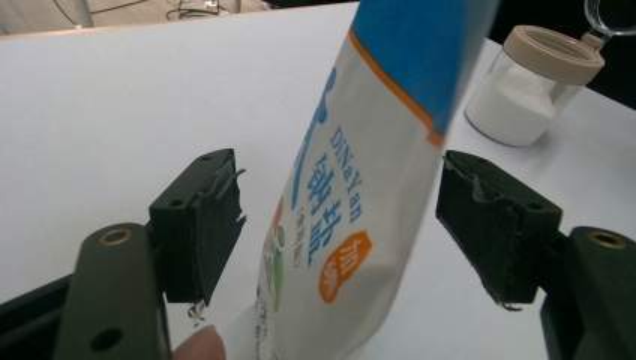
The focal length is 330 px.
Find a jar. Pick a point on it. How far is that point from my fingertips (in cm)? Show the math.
Where the fingertips would meet: pixel (346, 185), depth ≈ 11.2 cm
Jar: pixel (546, 63), depth ≈ 27.3 cm
Ahead = object depth - fingertip depth = 27.3 - 11.2 = 16.1 cm
Right of the fingertips ≈ 18.4 cm
Down from the fingertips ≈ -10.0 cm
Distance = √(ahead² + right² + down²) = √(16.1² + 18.4² + (-10.0)²) = 26.4 cm
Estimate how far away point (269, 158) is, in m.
0.25
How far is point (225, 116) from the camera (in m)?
0.27
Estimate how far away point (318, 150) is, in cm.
9.2
